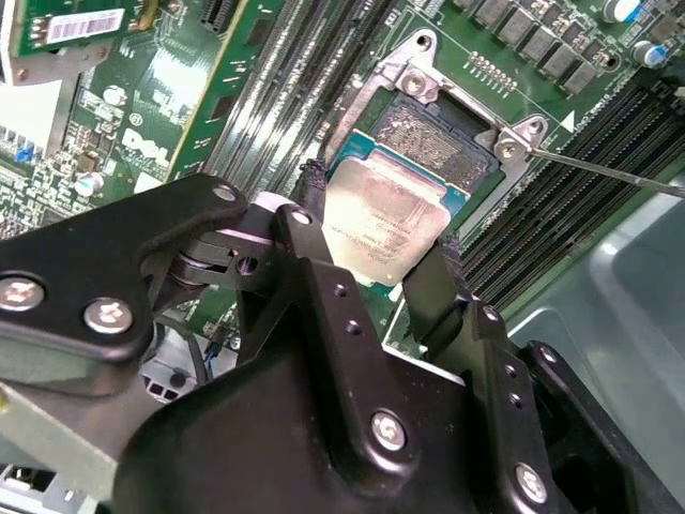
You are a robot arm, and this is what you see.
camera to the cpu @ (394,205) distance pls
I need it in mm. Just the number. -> 139
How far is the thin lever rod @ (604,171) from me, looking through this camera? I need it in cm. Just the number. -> 13.2
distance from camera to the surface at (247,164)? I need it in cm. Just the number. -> 18.1
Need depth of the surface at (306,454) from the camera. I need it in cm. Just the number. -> 6.0
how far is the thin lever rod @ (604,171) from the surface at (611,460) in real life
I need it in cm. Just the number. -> 8.7
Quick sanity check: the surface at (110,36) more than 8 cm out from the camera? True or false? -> True.
